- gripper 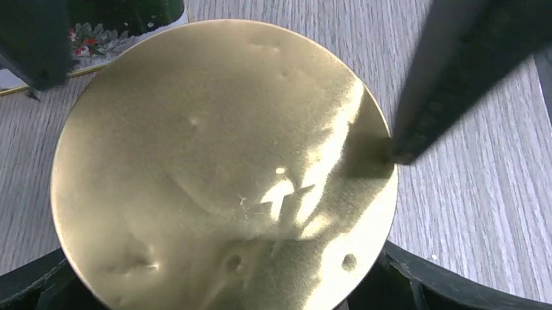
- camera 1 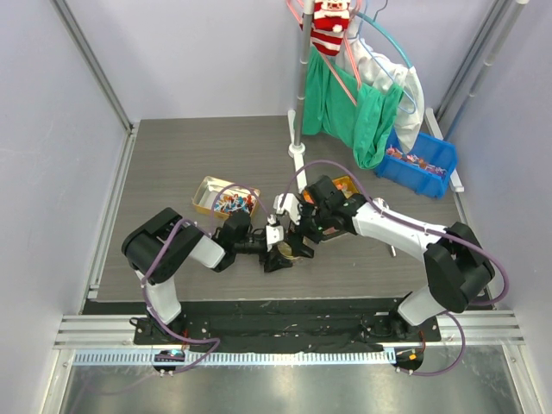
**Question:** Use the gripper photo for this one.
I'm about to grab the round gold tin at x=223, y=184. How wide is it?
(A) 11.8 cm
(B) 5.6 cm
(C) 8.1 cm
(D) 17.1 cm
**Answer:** C

